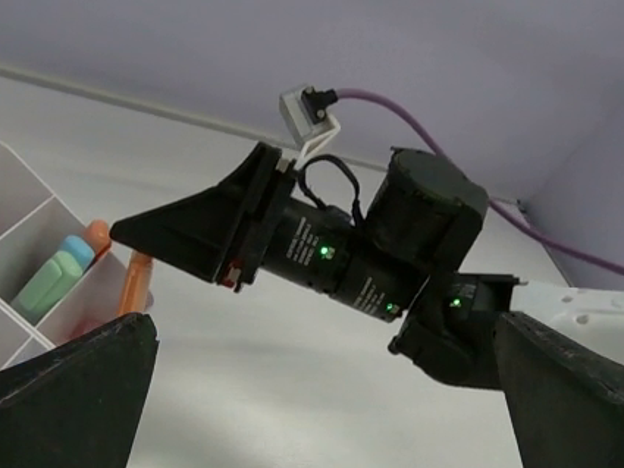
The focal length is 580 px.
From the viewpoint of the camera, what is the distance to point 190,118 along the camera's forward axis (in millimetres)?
788

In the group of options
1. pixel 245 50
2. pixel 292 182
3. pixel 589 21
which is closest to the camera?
pixel 292 182

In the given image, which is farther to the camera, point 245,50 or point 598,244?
point 598,244

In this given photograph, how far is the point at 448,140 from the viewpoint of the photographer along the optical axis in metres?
0.96

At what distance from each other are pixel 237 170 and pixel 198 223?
0.141 feet

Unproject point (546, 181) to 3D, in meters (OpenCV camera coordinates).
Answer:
(0.461, -0.103, 1.103)

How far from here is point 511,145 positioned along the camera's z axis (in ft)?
3.31

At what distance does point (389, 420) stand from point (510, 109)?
602mm

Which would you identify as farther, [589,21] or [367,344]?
[589,21]

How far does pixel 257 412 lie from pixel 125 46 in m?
0.47

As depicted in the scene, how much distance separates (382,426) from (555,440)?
0.48 metres

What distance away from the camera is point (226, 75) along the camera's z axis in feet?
2.55

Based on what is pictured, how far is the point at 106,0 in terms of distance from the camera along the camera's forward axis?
0.68m

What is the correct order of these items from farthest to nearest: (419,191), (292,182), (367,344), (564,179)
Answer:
(564,179) → (367,344) → (292,182) → (419,191)

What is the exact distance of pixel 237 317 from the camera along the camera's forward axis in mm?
574

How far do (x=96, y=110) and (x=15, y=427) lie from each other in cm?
66.7

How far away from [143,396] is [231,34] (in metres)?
0.67

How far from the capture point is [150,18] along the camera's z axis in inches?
27.60

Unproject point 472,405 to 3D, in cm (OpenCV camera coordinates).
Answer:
(18.3, 19.6, 63.8)

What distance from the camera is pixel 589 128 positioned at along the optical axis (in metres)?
1.02

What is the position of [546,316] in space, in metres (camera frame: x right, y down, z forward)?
(0.151, 0.053, 0.358)

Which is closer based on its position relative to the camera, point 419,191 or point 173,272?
point 419,191

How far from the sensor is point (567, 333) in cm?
34.9
